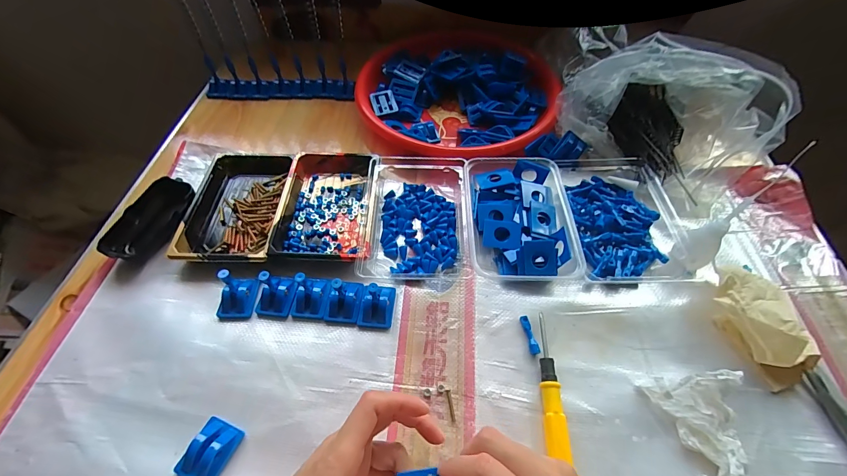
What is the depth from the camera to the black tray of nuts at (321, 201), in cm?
42.6
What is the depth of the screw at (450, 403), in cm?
31.3
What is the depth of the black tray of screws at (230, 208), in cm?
43.5
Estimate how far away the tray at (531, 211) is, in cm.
40.9
